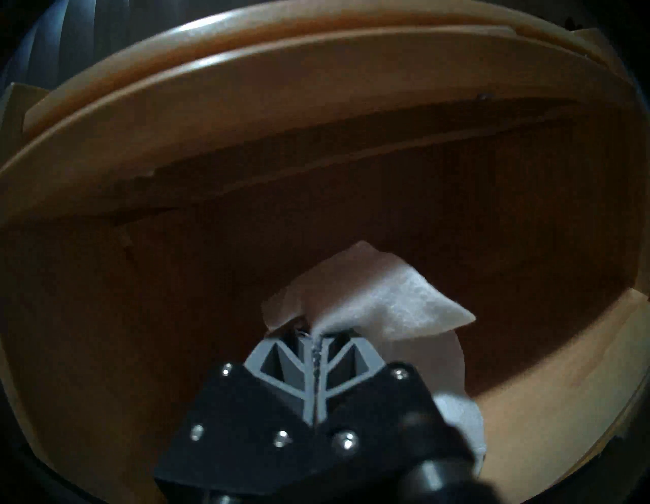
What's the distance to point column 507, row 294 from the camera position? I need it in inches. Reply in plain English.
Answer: Along the camera's viewing axis, point column 507, row 294 is 8.0 inches out.
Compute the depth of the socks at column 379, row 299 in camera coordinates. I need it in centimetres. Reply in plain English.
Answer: The depth of the socks at column 379, row 299 is 11.1 centimetres.
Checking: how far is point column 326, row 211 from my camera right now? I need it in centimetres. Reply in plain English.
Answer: In this image, the depth of point column 326, row 211 is roughly 37.8 centimetres.
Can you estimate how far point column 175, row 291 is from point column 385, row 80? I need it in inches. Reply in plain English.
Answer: The vector from point column 385, row 80 to point column 175, row 291 has a length of 8.2 inches.
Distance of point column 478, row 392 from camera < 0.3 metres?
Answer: yes
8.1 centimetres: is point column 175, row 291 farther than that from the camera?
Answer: yes
